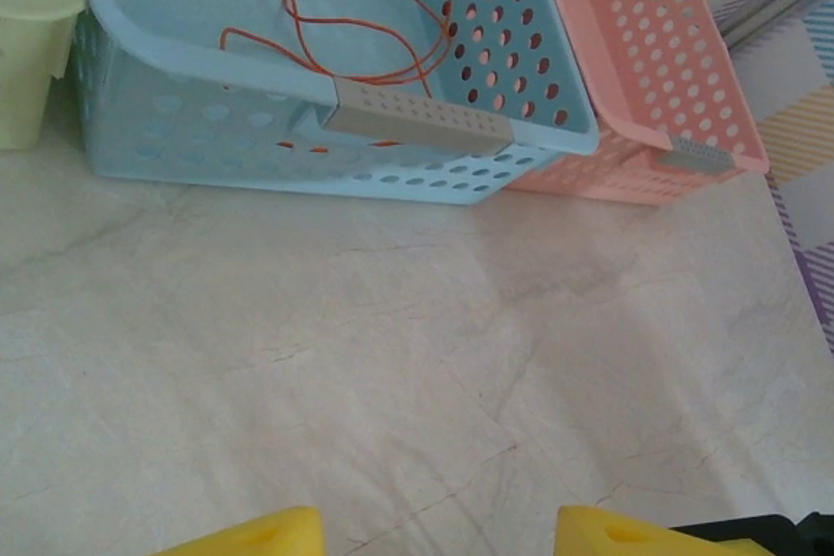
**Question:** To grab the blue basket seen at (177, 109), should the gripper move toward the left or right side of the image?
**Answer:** Left.

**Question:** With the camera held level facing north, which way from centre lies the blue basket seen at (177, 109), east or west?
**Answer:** West.

